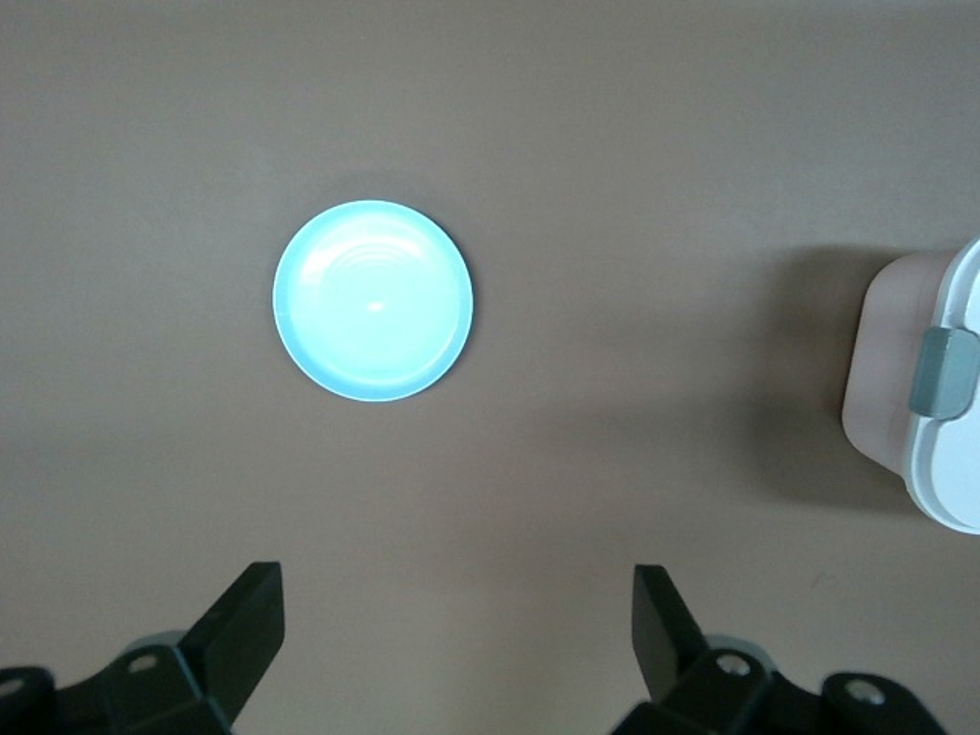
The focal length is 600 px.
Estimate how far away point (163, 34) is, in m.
0.532
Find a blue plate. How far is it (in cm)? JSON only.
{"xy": [372, 291], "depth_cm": 56.2}
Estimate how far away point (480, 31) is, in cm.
53.0
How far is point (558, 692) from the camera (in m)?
0.631
